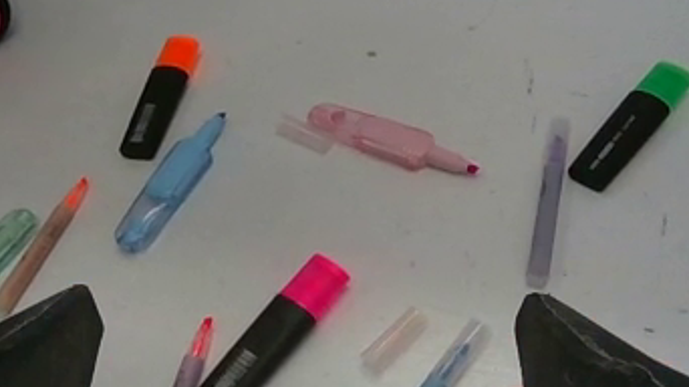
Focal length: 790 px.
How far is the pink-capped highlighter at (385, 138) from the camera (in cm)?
52.1
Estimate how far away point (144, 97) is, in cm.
53.6
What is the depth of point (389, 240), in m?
0.453
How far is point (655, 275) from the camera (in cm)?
41.9
